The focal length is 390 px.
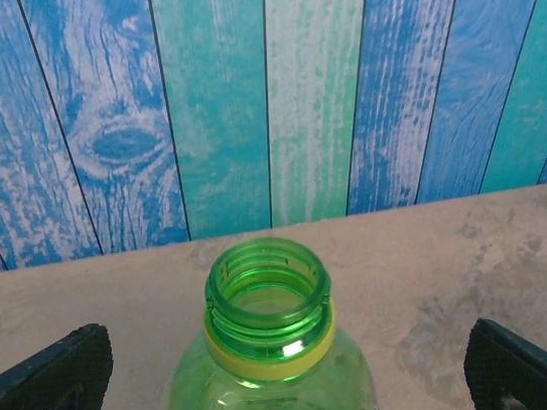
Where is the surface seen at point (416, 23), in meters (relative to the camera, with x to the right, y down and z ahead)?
(0.140, -0.178, 0.379)

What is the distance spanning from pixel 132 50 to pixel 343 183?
260 millimetres

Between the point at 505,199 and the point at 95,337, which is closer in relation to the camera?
the point at 95,337

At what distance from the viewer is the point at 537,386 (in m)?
0.07

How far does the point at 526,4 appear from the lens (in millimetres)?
392

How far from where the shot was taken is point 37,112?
34.6cm

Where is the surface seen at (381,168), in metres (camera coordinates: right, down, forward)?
(0.128, -0.043, 0.462)

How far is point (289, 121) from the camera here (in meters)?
0.40

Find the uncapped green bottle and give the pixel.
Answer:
[267,311]

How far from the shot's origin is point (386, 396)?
0.28 metres

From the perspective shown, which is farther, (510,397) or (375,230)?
(375,230)

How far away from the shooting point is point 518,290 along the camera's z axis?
361mm

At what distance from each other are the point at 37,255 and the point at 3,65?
0.19 meters

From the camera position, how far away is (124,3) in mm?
318

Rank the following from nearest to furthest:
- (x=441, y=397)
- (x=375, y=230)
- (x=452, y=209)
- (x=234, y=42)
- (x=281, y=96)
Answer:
(x=441, y=397) → (x=234, y=42) → (x=281, y=96) → (x=375, y=230) → (x=452, y=209)

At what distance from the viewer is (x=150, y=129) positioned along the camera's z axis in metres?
0.38

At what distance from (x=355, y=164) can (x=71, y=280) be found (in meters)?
0.32

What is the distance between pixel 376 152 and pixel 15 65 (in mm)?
355
